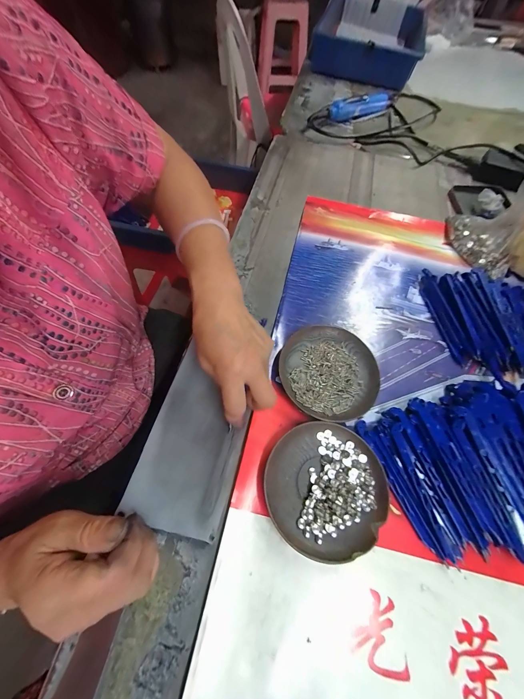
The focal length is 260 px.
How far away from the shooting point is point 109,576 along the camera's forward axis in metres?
0.16

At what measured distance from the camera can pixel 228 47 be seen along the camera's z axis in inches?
36.16

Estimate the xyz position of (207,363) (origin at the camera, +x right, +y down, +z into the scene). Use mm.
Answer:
(-52, 13, 252)

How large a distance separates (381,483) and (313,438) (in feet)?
0.25

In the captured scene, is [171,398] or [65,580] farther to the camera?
[171,398]

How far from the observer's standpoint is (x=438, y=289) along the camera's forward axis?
0.38 metres

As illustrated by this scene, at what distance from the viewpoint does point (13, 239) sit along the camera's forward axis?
0.17 meters

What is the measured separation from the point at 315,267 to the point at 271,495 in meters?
0.31

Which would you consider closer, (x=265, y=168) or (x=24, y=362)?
(x=24, y=362)

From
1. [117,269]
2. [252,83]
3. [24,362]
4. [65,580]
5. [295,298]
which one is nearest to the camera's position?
[65,580]

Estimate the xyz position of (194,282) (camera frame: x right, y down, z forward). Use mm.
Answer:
(-66, -65, 256)

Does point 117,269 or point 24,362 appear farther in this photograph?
point 117,269

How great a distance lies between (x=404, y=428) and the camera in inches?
10.87

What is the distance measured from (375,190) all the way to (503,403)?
43.3 cm

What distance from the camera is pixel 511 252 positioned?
15.44 inches

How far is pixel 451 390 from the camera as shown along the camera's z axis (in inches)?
12.34

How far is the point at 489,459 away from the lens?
25.6 centimetres

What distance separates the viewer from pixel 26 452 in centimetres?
21.9

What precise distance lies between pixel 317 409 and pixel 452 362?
199 mm

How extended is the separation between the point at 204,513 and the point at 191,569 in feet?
0.14

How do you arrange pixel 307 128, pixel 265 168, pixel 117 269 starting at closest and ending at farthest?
1. pixel 117 269
2. pixel 265 168
3. pixel 307 128

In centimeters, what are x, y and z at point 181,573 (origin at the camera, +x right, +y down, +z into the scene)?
(-6.9, 19.3, 22.5)

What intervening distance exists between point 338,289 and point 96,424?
367 mm
